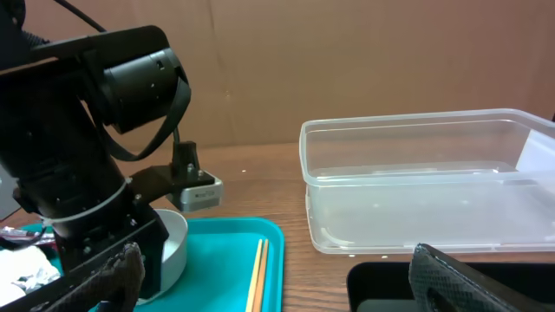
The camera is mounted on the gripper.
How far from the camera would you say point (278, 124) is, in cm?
about 62.6 centimeters

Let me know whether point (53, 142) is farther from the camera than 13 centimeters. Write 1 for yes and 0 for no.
1

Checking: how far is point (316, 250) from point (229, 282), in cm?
about 10.9 centimeters

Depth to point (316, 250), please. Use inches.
about 13.5 inches

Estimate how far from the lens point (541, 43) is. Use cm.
about 51.0 centimeters

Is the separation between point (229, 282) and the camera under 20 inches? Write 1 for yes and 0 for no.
1

